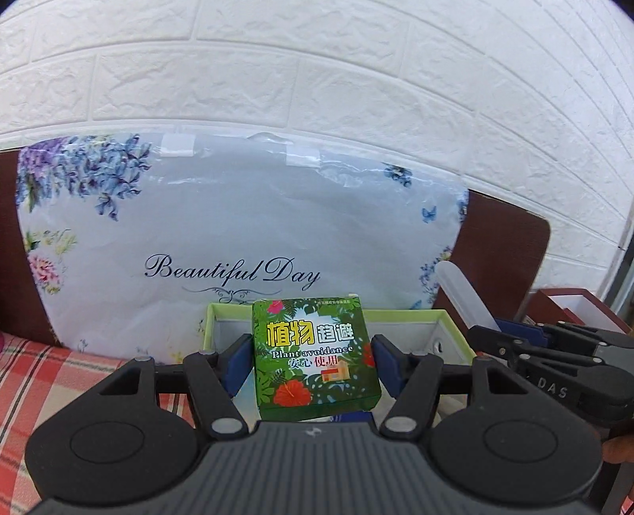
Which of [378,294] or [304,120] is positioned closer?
[304,120]

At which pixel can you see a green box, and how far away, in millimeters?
(315, 357), 131 millimeters

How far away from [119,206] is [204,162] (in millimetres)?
89

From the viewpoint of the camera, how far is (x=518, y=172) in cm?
30.5

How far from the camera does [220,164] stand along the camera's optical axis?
0.731ft

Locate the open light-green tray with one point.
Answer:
(408,315)

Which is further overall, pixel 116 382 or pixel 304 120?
pixel 304 120

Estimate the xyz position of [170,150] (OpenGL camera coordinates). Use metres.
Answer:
(-0.116, 0.096, -0.208)

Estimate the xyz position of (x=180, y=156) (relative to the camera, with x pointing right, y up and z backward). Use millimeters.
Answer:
(-109, 92, -212)

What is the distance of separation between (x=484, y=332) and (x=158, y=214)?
282mm

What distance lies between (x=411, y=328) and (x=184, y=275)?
26.4 centimetres

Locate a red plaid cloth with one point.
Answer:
(60,369)

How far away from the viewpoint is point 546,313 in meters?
0.387

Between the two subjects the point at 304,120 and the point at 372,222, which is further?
the point at 372,222

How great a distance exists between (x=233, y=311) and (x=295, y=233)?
0.102 metres

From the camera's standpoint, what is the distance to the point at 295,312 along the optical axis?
146mm

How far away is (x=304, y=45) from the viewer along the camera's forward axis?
203 millimetres

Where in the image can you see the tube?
[460, 293]

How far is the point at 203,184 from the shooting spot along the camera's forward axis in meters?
0.227

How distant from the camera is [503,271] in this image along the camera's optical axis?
350 millimetres

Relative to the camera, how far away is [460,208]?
11.30 inches
